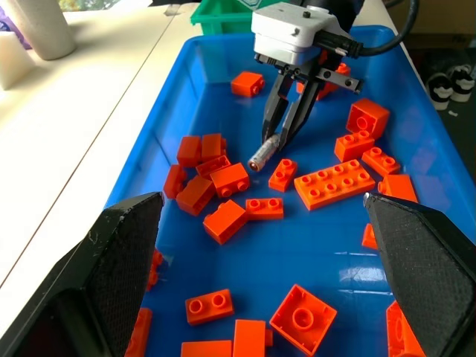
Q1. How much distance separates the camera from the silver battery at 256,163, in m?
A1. roughly 0.254 m

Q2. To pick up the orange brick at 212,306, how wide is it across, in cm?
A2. roughly 1.6 cm

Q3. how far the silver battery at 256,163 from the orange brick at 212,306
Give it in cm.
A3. roughly 12.2 cm

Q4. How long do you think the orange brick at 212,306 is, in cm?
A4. roughly 2.9 cm

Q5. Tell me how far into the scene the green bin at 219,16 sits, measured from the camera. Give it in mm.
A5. roughly 344 mm

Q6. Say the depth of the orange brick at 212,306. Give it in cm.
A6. roughly 18.6 cm

